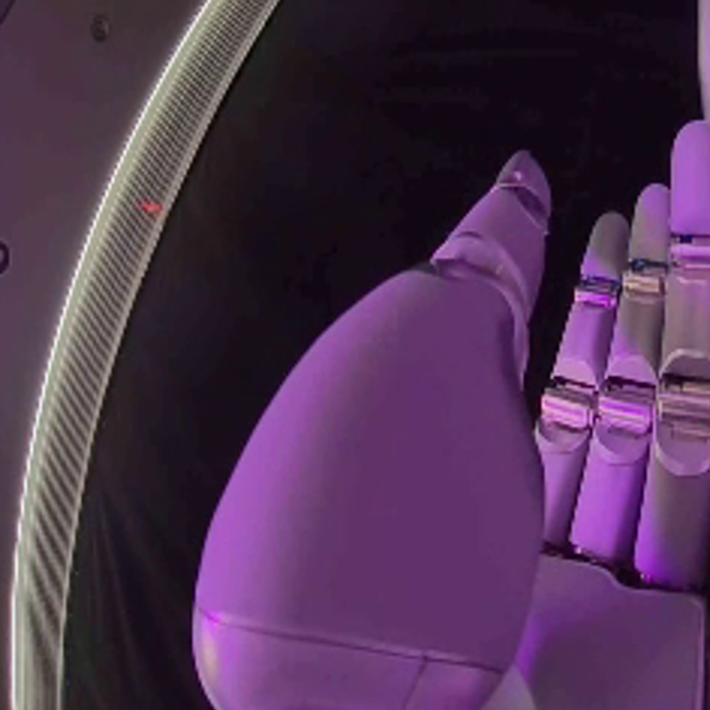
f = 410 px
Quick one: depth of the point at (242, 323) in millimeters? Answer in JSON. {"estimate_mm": 857}
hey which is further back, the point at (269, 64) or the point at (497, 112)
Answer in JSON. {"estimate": "point at (269, 64)"}
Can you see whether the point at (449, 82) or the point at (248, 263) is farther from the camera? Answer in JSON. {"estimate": "point at (248, 263)"}
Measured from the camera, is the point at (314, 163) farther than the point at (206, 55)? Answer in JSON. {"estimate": false}
